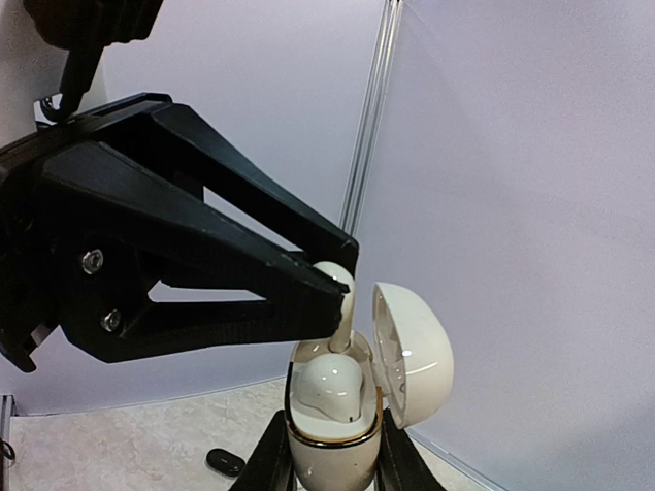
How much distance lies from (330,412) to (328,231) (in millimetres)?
48

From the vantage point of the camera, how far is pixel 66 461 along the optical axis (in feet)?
1.190

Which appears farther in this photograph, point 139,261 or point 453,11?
point 453,11

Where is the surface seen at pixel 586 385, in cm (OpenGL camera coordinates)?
(40.8, -22.1, -42.0)

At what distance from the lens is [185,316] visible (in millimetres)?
88

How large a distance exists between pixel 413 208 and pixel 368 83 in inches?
12.39

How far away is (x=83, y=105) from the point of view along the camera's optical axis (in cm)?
8.6

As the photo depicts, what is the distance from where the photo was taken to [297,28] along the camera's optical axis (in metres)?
0.599

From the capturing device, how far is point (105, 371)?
0.544 m

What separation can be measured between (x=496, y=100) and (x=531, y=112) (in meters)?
0.074

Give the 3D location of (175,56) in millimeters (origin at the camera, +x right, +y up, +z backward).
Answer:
(-248, 309, -482)

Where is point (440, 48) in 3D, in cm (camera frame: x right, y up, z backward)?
(23.7, 41.1, -63.1)

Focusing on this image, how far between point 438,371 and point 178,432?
611 mm

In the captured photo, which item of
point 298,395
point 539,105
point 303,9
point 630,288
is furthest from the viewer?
point 303,9

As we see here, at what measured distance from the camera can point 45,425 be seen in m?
0.407

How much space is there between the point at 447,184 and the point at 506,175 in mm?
123

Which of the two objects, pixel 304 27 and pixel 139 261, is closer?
pixel 139 261

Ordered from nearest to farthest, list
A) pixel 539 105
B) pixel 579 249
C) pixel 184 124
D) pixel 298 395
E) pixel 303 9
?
pixel 298 395
pixel 184 124
pixel 579 249
pixel 539 105
pixel 303 9

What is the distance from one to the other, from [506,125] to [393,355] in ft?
1.970

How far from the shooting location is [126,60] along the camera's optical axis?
1.424 ft

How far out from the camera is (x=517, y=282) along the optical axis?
52.8cm

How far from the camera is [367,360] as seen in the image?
8.2cm

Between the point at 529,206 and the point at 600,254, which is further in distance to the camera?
the point at 529,206
